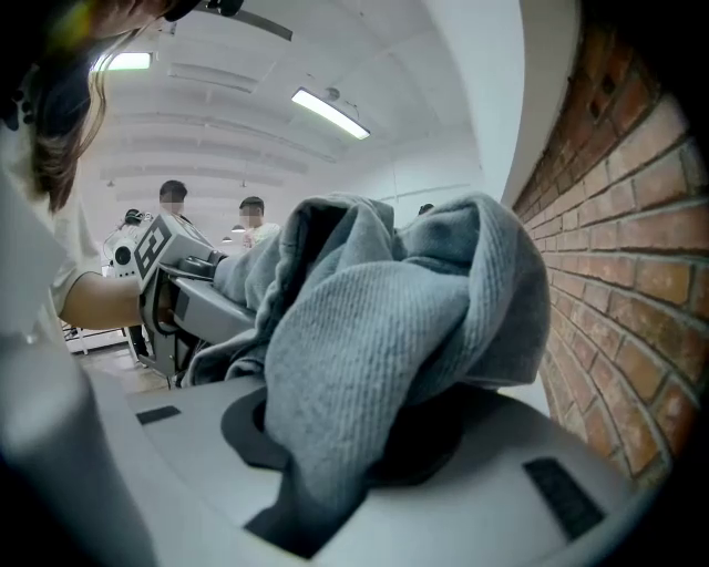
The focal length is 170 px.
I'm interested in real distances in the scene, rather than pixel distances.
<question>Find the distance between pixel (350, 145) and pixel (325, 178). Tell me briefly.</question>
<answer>Pixel (325, 178) lies at a distance from pixel (350, 145) of about 1.05m.</answer>
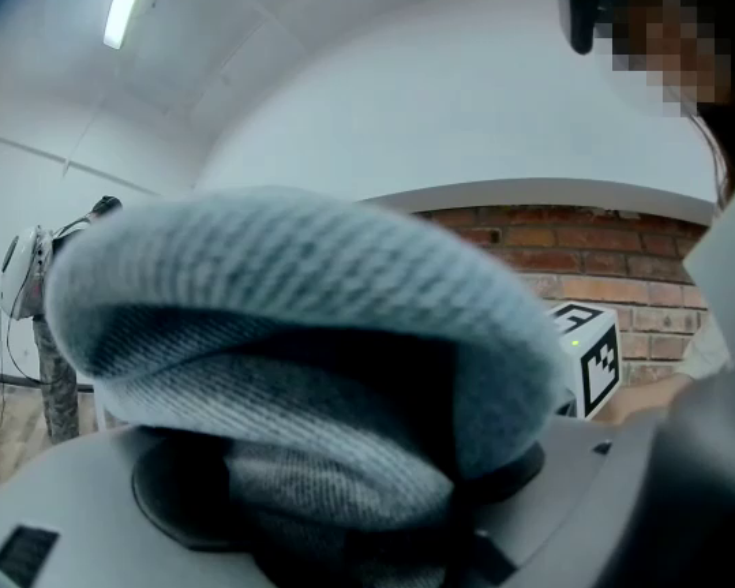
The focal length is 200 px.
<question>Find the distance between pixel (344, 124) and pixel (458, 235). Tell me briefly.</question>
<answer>Pixel (458, 235) lies at a distance from pixel (344, 124) of about 0.53m.</answer>
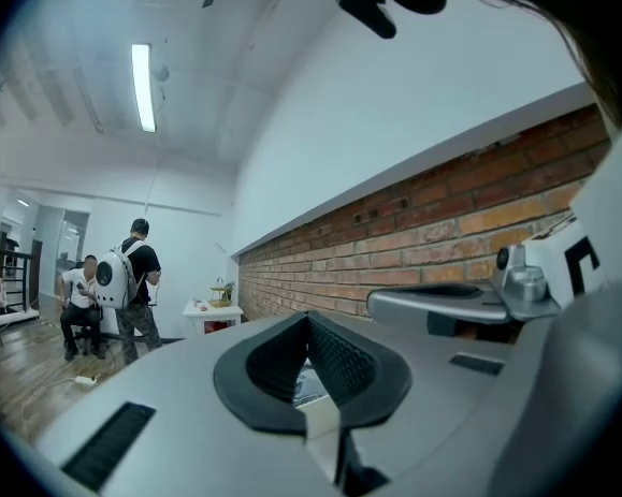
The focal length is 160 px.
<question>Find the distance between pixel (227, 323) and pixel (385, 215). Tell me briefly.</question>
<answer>Pixel (385, 215) lies at a distance from pixel (227, 323) of about 2.27m.</answer>
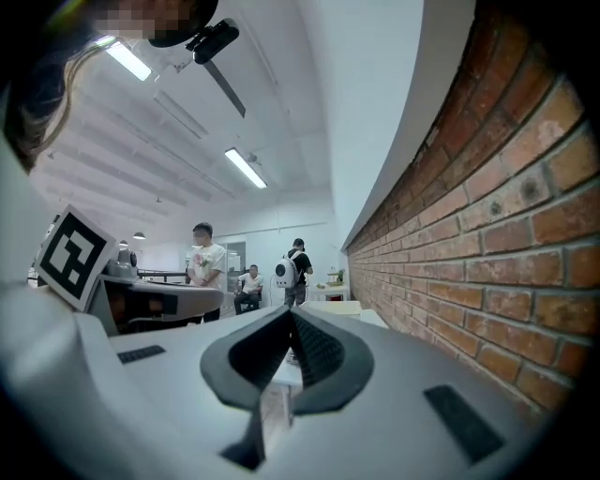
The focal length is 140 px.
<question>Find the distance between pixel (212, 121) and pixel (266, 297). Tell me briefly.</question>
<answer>Pixel (266, 297) lies at a distance from pixel (212, 121) of about 3.66m.</answer>
